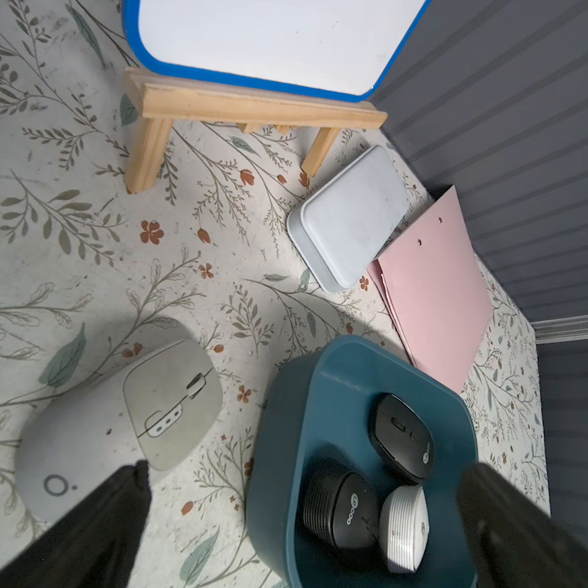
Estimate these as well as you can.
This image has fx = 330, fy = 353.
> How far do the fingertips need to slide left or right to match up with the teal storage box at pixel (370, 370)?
Right by 6.6 cm.
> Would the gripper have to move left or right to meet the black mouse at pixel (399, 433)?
Right.
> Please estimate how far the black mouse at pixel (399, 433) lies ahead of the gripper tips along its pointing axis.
17.3 cm.
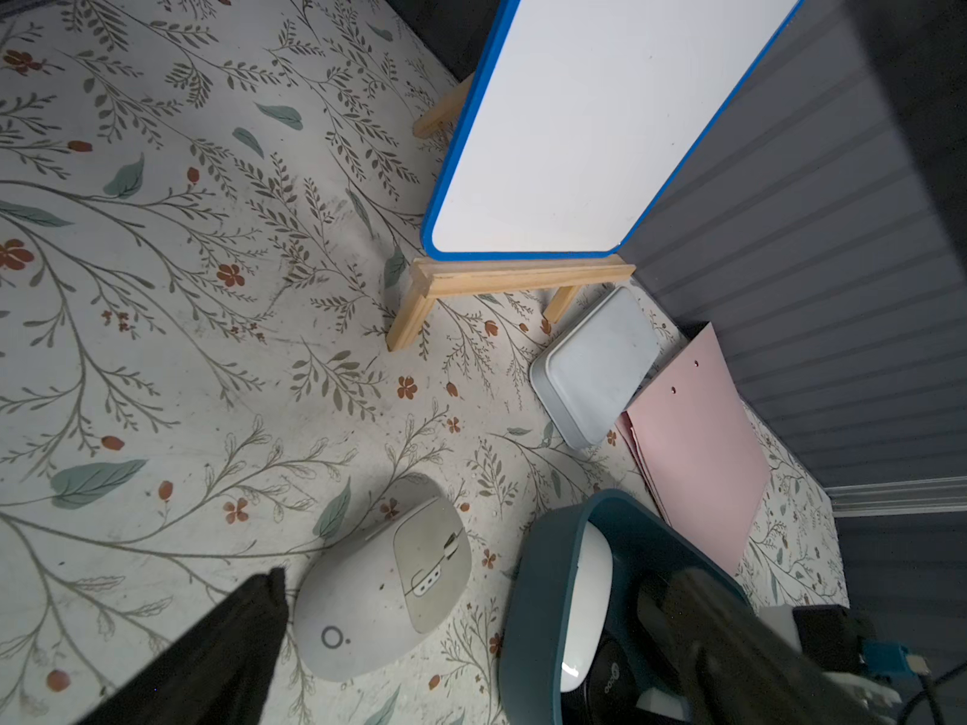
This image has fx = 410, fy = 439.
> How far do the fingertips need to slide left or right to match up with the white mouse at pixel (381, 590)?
Left by 4.5 cm.
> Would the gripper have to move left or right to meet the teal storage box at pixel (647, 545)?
Right.
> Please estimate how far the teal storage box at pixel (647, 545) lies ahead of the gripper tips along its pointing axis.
17.7 cm.
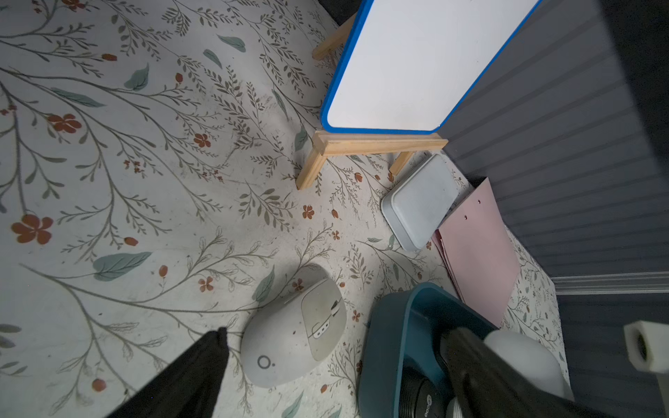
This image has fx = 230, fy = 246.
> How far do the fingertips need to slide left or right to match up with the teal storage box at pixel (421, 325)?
Right by 12.6 cm.
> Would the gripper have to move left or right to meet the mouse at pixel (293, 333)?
Left.
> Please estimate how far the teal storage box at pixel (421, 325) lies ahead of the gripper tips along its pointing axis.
16.5 cm.
